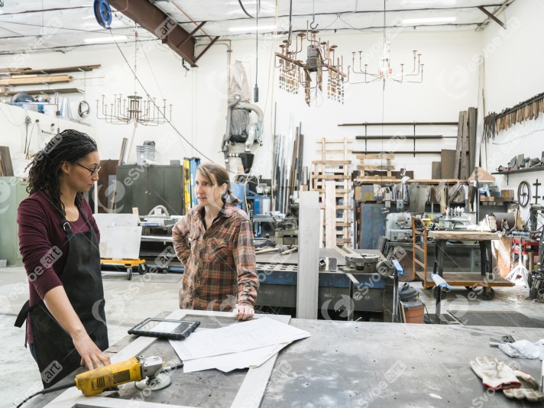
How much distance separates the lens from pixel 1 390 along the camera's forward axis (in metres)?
2.29

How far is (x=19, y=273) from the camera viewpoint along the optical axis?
537 cm

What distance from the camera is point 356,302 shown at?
2.49 metres

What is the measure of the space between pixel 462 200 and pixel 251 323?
201 inches

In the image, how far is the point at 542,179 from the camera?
16.2 feet

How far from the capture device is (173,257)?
595cm

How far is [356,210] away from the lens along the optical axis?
250 inches

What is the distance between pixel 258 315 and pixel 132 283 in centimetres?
400

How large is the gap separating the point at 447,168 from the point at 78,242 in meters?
6.90

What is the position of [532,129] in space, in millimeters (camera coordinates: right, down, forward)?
(3707, -1061, 5231)

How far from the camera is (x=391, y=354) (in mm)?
1162

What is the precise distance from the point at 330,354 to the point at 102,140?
26.3 feet

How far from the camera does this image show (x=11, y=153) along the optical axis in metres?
6.04

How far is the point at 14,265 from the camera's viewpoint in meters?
5.91

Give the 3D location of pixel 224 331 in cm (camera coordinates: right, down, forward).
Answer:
(-17, 45, 129)

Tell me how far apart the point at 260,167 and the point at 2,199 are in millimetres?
4469

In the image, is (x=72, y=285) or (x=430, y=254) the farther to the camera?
(x=430, y=254)

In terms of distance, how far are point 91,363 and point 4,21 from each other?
27.0 feet

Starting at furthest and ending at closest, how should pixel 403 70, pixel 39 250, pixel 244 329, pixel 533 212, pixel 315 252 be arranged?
1. pixel 403 70
2. pixel 533 212
3. pixel 315 252
4. pixel 244 329
5. pixel 39 250

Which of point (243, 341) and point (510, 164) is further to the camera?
point (510, 164)

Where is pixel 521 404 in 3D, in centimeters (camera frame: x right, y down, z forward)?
(62, 50, 91)

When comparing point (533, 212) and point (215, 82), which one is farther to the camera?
point (215, 82)

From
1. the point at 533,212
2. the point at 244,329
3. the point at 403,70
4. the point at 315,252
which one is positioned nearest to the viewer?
the point at 244,329
